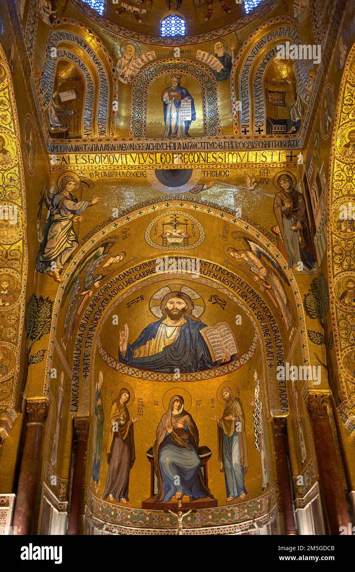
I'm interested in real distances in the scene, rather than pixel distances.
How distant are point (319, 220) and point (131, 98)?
5396 mm

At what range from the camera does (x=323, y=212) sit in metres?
12.2

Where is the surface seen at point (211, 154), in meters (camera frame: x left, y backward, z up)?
(-0.77, -13.44, 2.94)

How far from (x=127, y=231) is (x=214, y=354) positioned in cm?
411

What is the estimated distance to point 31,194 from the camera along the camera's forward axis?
1232 centimetres

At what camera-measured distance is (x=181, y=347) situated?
51.8 feet

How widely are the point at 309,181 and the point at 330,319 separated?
10.6ft

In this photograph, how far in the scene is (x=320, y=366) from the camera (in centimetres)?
1178

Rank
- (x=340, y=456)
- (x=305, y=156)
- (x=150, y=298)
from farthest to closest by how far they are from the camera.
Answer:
(x=150, y=298) → (x=305, y=156) → (x=340, y=456)

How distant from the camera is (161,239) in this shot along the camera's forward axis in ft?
47.2

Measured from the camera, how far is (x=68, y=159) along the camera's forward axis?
13523 millimetres

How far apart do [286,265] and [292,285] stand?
1.63 feet

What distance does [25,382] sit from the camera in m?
11.7

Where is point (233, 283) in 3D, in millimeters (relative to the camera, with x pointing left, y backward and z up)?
(-1381, -14820, 56)

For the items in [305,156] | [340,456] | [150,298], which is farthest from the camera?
[150,298]

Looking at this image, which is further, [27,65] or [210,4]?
[210,4]

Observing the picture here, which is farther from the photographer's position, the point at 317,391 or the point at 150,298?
the point at 150,298

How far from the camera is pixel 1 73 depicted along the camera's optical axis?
35.2ft

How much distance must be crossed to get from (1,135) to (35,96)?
1.44 m

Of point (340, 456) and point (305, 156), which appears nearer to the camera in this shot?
point (340, 456)

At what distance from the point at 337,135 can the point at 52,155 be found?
6.19 m

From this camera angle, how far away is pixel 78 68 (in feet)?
46.1

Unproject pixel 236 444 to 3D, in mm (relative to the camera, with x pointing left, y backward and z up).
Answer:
(-1434, -14633, -3880)
